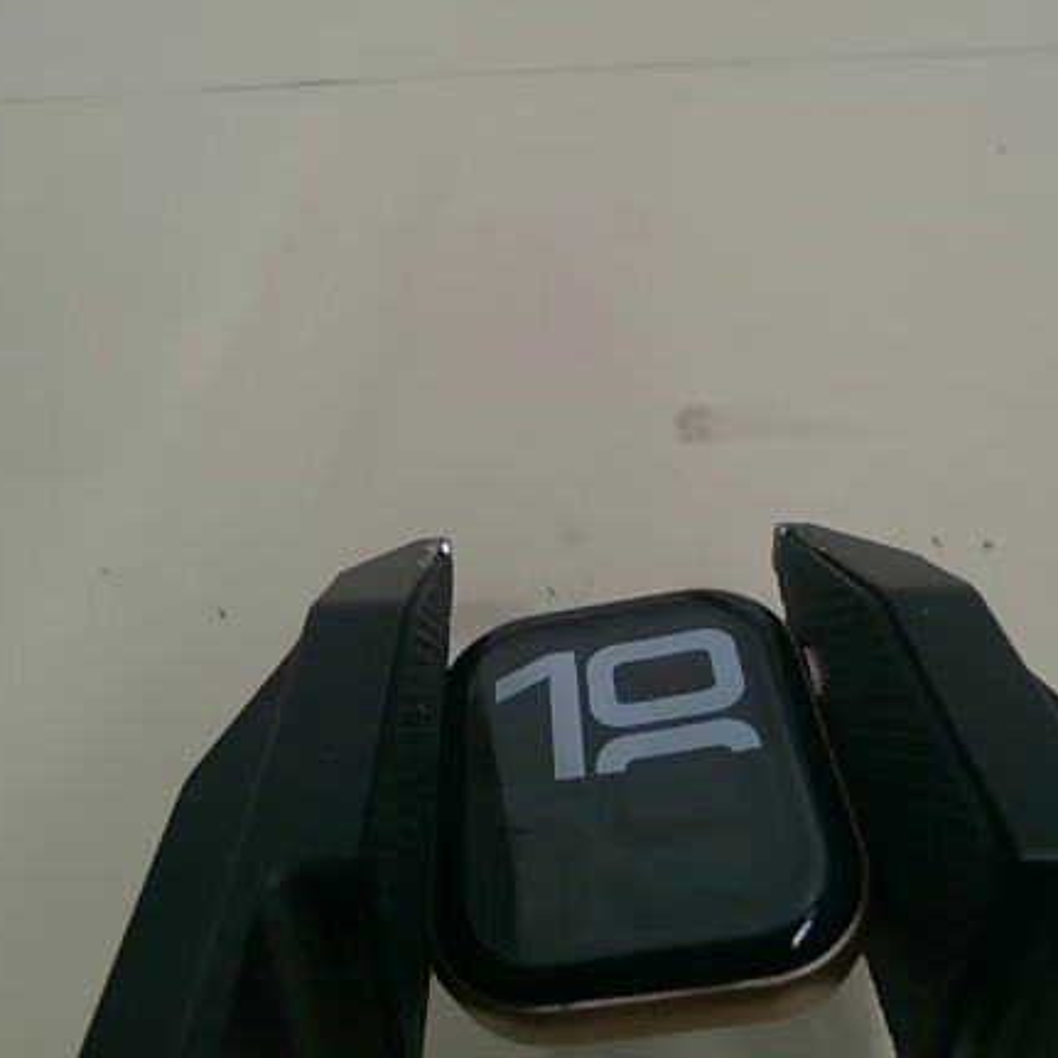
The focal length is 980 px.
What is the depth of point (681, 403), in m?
0.17
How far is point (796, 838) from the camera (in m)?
0.07
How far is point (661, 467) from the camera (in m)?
0.16
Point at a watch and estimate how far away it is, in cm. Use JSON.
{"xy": [646, 808], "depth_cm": 7.9}
